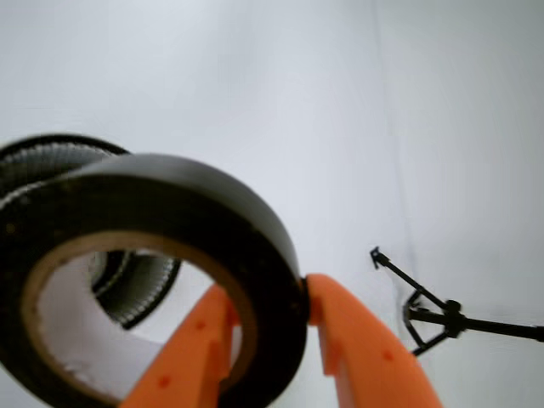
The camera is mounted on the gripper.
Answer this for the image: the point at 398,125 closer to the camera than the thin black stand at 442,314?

No

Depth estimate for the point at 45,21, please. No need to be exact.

I'd estimate 21 centimeters.

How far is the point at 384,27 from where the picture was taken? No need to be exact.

I'd say 52 centimeters.

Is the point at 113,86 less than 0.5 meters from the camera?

Yes

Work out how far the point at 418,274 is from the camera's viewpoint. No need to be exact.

Approximately 53 centimeters.

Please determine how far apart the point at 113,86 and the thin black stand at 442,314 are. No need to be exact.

About 51 centimeters, straight-line.

